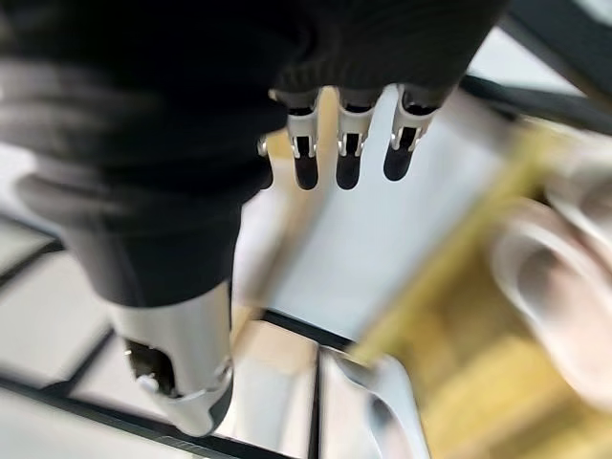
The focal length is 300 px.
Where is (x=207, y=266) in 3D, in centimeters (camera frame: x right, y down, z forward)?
(-1.9, 0.5, 6.7)

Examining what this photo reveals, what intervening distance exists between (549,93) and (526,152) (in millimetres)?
179

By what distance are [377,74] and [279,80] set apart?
2.3 centimetres

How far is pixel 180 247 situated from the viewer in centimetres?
6.1

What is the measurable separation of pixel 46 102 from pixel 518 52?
1.011 ft

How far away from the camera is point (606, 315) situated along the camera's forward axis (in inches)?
11.23

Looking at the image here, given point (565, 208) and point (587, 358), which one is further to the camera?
point (565, 208)

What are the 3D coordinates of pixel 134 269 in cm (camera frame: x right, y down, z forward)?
(-3.2, 0.5, 6.1)

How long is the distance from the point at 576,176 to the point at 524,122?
0.300 ft

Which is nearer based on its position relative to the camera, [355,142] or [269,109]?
[269,109]

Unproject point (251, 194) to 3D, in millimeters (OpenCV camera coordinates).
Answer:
(-9, -11, 66)

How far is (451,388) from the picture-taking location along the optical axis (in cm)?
45.0

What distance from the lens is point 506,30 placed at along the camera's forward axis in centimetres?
17.3

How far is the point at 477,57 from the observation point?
287 millimetres

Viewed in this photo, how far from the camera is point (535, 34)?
0.17 m

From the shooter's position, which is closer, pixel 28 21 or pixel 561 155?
pixel 28 21

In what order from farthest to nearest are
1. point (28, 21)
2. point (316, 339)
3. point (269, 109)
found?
point (316, 339)
point (269, 109)
point (28, 21)

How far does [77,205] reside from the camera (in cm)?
5.3

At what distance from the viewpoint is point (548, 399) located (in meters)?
0.33

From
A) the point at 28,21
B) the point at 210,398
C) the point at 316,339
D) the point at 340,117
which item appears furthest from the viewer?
the point at 316,339

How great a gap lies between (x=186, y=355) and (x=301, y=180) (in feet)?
0.41

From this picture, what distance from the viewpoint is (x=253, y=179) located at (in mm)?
64
